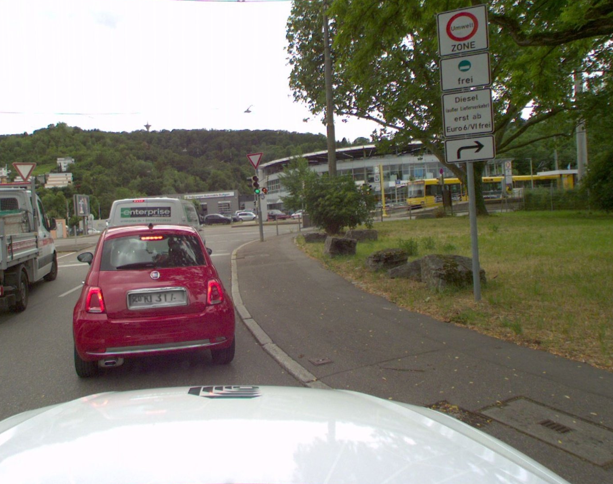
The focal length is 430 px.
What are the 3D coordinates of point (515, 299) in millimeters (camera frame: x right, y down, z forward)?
(2638, 726, 6459)

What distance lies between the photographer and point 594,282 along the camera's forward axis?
7.15m

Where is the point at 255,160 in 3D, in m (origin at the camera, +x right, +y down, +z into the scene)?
(-2.46, -3.66, 19.65)

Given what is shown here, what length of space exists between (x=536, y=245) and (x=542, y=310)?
690 centimetres

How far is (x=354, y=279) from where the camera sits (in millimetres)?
9023

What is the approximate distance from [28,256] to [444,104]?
23.9ft

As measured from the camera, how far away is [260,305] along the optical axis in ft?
22.9

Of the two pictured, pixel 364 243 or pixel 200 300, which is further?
pixel 364 243

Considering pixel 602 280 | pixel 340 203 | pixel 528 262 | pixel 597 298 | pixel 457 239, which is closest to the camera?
pixel 597 298

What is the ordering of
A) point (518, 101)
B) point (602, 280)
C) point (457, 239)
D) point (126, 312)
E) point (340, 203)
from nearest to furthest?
point (126, 312) < point (602, 280) < point (518, 101) < point (457, 239) < point (340, 203)

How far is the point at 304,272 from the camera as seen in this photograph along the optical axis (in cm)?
992

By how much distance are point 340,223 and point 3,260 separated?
594 inches

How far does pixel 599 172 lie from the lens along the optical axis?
83.3ft

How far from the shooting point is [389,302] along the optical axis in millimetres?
7031

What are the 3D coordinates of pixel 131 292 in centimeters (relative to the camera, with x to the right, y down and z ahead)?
(-160, 46, 372)

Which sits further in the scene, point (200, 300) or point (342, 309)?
point (342, 309)

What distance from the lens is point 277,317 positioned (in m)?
6.17

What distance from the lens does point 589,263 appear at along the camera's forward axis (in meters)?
8.77

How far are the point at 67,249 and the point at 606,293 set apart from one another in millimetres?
18944

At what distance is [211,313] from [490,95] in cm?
470

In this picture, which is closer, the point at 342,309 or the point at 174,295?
the point at 174,295

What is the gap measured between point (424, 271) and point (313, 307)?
227cm

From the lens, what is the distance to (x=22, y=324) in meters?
5.92
